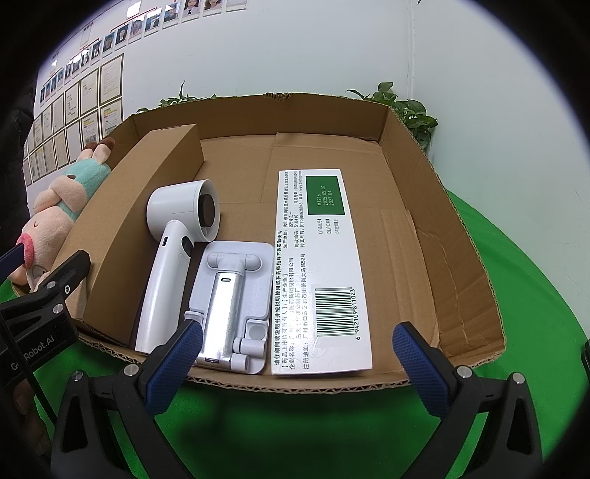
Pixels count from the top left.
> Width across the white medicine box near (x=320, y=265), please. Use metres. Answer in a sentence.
The width of the white medicine box near (x=320, y=265) is 0.061 m.
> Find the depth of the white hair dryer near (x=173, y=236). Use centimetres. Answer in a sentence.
From where the picture was taken, the white hair dryer near (x=173, y=236) is about 16.8 cm away.
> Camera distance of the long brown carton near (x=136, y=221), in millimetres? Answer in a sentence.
Along the camera's viewing axis, the long brown carton near (x=136, y=221) is 164 mm out.
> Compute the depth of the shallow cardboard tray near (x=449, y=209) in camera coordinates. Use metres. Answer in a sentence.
Measured from the camera, the shallow cardboard tray near (x=449, y=209) is 0.162 m away.
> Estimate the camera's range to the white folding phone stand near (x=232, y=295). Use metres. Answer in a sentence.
The estimated depth of the white folding phone stand near (x=232, y=295) from the camera is 0.163 m.
